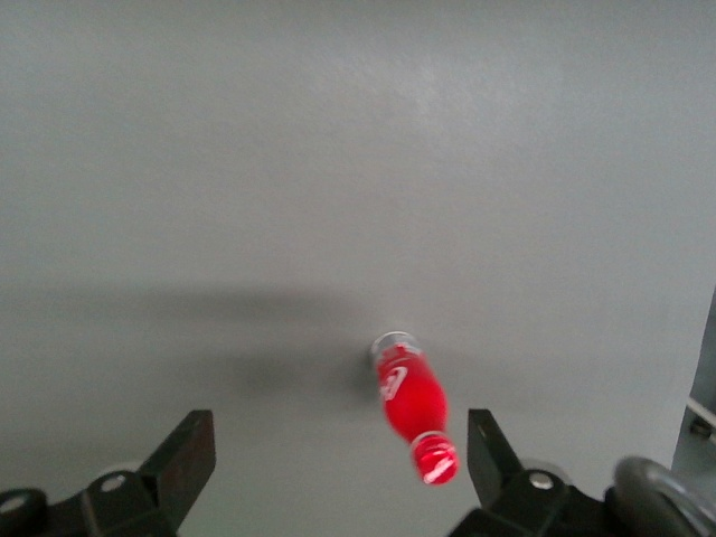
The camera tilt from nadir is 12 degrees.
